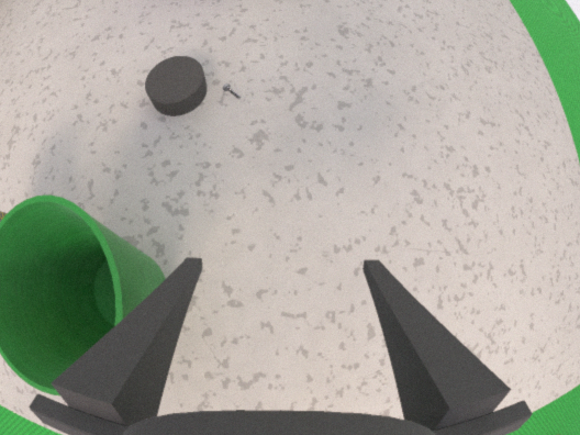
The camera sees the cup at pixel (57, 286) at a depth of 14.4 centimetres.
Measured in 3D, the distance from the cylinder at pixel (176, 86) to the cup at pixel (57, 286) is 16.8 centimetres.
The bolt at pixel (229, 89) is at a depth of 22.3 centimetres.
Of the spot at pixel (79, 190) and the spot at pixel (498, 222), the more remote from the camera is the spot at pixel (498, 222).
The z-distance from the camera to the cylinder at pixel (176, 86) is 20.2 centimetres.
